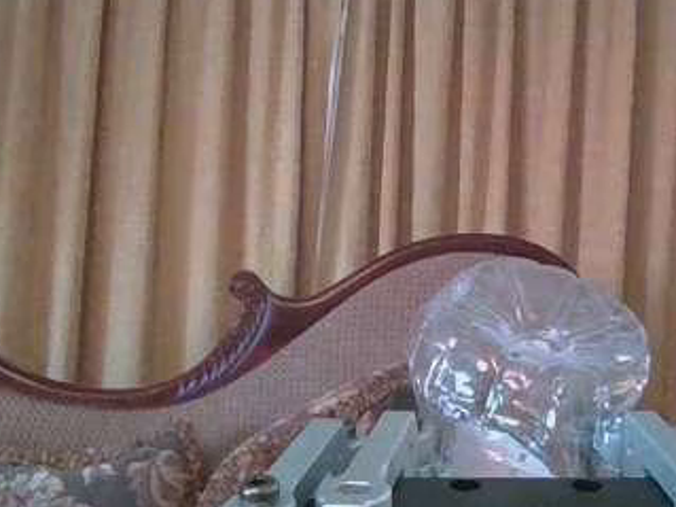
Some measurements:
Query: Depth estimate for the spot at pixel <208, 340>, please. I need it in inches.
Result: 93.4in.
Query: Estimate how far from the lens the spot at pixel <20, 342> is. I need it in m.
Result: 2.367m.
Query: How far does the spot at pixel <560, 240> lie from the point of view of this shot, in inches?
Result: 93.0in.
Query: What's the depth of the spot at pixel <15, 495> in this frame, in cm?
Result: 158.1cm.
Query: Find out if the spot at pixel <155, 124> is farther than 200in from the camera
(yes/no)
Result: No.
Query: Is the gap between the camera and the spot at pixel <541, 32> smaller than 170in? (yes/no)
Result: Yes.
